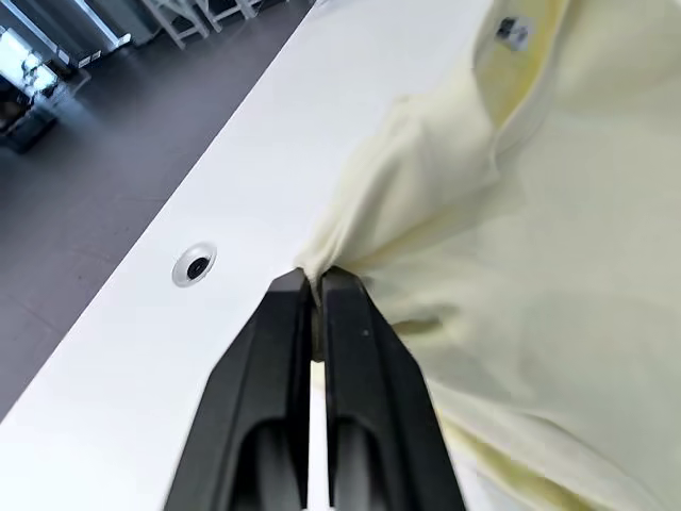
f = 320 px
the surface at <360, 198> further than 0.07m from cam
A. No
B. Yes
B
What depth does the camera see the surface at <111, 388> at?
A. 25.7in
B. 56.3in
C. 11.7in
C
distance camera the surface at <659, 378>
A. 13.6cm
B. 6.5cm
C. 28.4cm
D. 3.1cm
A
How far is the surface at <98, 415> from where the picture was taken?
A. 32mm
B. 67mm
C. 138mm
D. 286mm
D
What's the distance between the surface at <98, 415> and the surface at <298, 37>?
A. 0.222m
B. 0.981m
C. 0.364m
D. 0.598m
D
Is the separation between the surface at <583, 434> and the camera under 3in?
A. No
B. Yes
A
